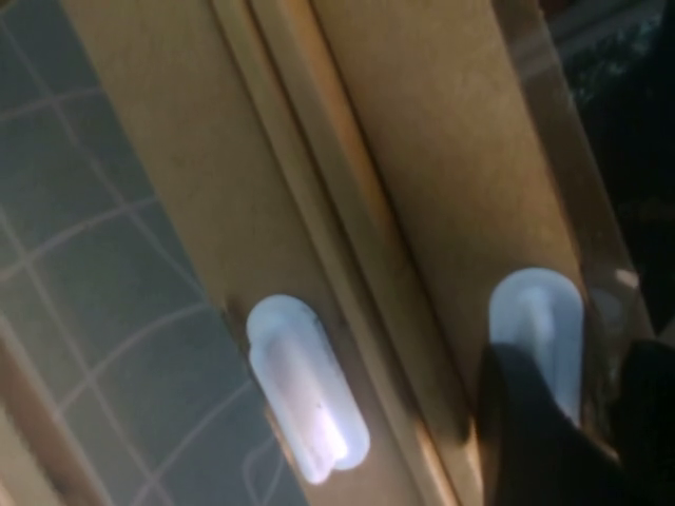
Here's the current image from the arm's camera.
the spot at <343, 281> depth estimate:
11.2 cm.
the spot at <285, 349> distance to camera:
11.6 cm.
the spot at <344, 236> to the spot at <307, 129> dist:
1.9 cm.
the spot at <514, 366>/the spot at <314, 409> farther from lens:
The spot at <314, 409>.
dist the spot at <514, 366> to the spot at <314, 409>:
3.9 cm.
